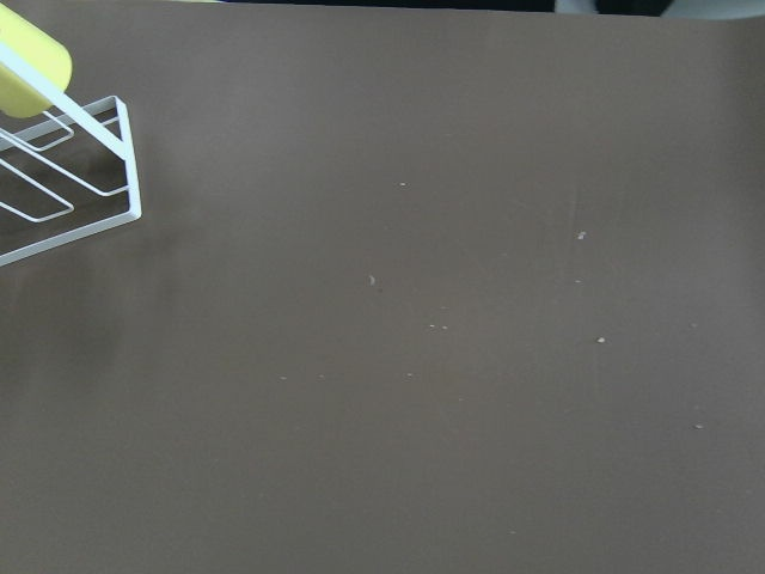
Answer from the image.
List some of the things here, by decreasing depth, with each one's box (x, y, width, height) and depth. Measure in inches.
white wire rack: [0, 42, 141, 223]; 21.4 in
yellow cup: [0, 4, 72, 114]; 17.4 in

